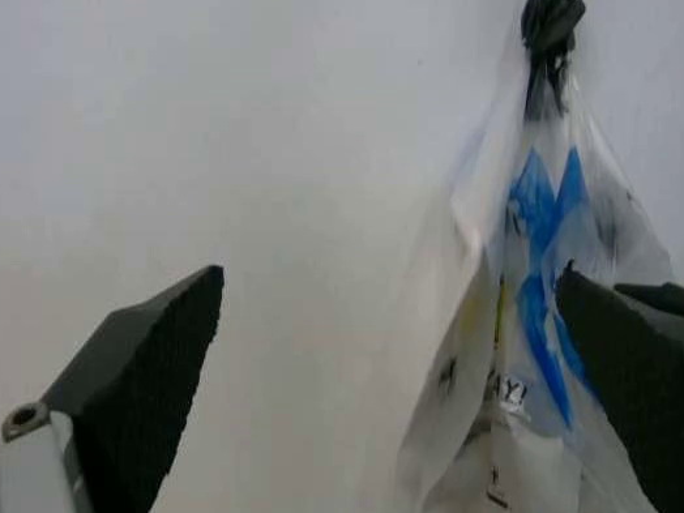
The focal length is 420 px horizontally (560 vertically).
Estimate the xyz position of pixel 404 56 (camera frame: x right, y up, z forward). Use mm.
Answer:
(64, 152, 436)

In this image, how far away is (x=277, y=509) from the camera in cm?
49.0

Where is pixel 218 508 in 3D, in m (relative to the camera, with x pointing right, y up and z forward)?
(-0.142, -0.219, 0.484)

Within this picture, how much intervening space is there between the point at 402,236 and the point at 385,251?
22 mm

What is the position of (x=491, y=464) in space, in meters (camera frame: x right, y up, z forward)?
(0.175, -0.181, 0.479)

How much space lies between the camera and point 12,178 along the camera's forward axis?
0.42m

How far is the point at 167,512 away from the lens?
0.48 metres

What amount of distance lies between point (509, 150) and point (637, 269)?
165mm

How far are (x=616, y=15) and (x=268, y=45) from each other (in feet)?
1.20

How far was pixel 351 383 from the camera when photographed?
475 mm

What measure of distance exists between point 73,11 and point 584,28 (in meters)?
0.51

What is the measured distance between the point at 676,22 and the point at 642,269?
205 millimetres

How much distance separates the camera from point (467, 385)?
474mm

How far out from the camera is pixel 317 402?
1.561 feet

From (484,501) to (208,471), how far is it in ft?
1.08

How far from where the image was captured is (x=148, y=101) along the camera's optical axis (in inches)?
16.69

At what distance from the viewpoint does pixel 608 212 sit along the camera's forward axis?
0.43 meters

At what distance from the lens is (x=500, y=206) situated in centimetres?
40.3
